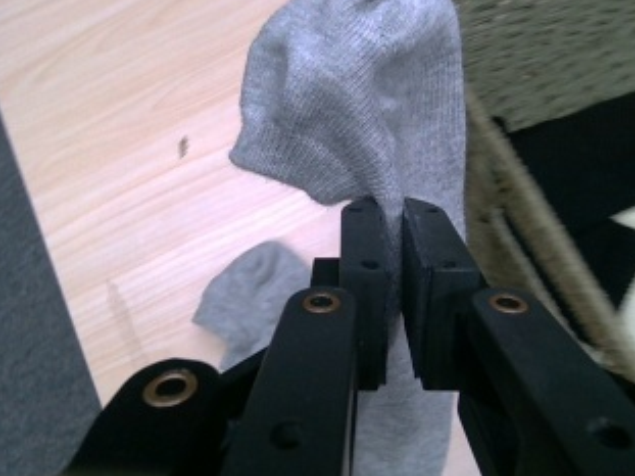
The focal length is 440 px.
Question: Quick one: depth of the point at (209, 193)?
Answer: Approx. 306mm

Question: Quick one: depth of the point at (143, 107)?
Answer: Approx. 329mm

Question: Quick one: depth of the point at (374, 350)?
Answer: Approx. 88mm

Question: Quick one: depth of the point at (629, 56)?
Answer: Approx. 283mm

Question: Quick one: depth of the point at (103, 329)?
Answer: Approx. 294mm

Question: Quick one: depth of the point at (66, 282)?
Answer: Approx. 305mm

